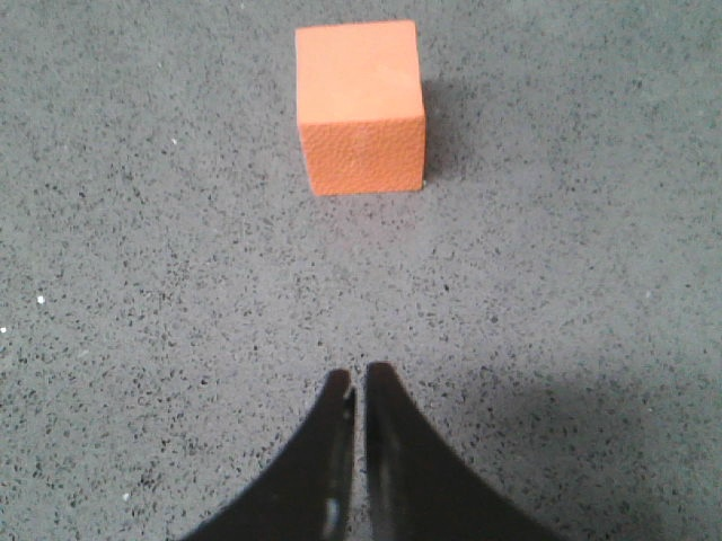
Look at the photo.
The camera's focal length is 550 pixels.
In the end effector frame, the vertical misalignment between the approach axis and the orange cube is 4.2 cm up.
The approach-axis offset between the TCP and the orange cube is 15.7 cm.
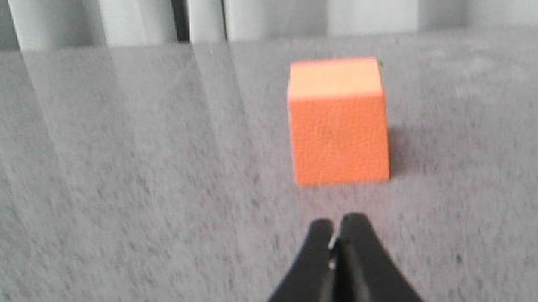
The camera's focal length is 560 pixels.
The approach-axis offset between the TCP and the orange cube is 21.2 cm.
